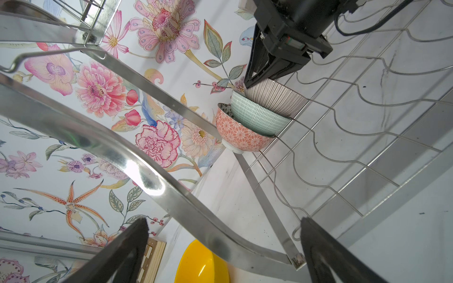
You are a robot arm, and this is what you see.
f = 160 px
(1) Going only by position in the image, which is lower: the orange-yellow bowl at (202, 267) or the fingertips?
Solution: The orange-yellow bowl at (202, 267)
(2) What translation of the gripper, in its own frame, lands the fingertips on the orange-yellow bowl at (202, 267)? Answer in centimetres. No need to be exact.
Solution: left by 4 / down by 24 / forward by 10
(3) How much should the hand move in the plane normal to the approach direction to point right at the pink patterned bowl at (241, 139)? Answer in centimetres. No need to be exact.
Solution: right by 3 / down by 3
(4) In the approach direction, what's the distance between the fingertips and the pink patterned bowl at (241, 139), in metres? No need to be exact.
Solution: 0.16
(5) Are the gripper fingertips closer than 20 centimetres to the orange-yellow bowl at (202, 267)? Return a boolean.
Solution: False
